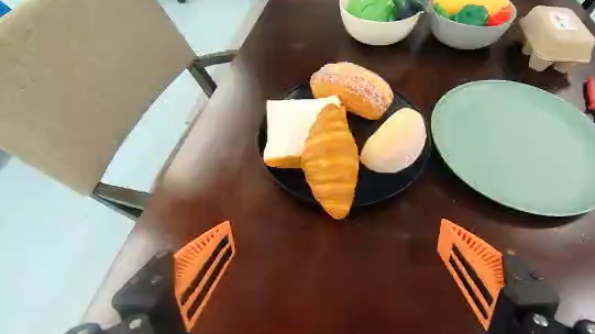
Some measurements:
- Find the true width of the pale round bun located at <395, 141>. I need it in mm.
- 64 millimetres
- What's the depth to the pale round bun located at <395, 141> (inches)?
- 13 inches
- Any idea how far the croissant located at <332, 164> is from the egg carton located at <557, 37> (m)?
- 0.48 metres
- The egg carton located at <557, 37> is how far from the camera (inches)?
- 18 inches
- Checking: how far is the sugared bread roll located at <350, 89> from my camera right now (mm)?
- 396 millimetres
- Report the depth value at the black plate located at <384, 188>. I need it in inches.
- 14 inches
